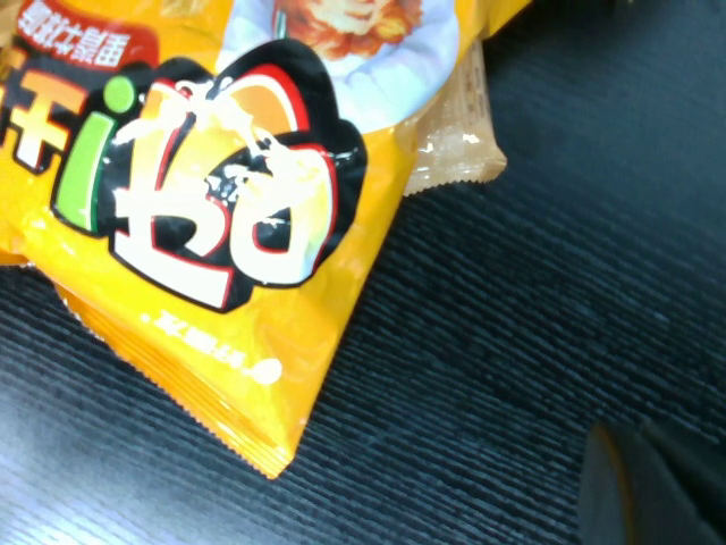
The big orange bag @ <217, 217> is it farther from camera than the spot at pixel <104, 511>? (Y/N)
N.
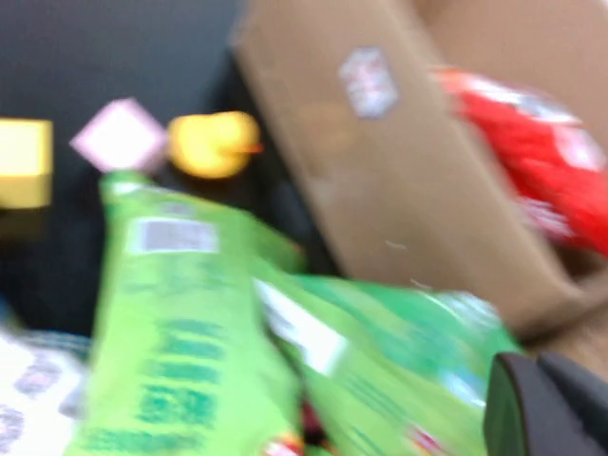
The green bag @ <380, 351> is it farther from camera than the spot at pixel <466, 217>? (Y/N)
N.
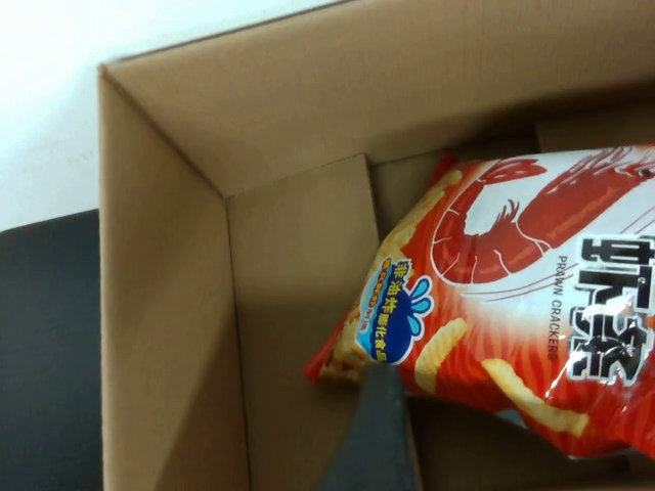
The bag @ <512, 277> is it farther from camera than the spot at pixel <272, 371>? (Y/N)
N.
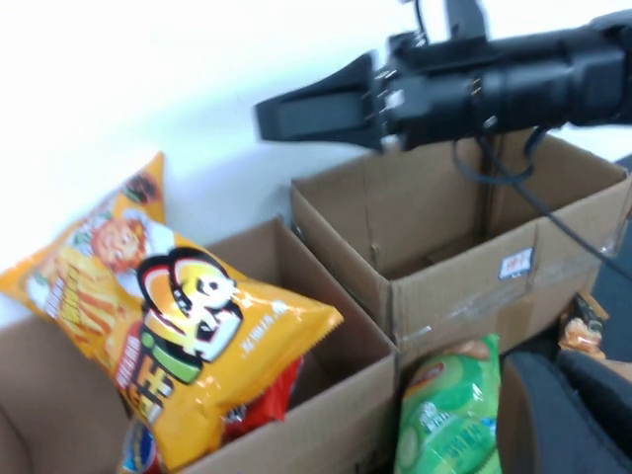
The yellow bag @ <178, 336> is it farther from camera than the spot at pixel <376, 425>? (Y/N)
N.
